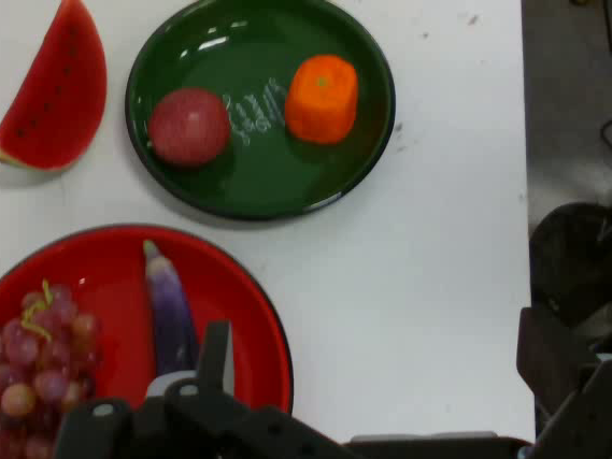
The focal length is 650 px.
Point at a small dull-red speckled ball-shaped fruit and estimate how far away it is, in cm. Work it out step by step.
Pixel: (189, 120)
Opposite edges: (147, 127), (229, 127)
Size in the image = 229 - 147 = 82 px
Physical size: about 6.4 cm
Distance from the camera = focal length * physical size / size in the image = 650 * 6.4 / 82 = 50.7 cm
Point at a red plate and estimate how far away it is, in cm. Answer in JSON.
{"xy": [99, 262], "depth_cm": 51.0}
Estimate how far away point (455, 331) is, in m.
0.50
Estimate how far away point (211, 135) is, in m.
0.51
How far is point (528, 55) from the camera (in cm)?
129.0
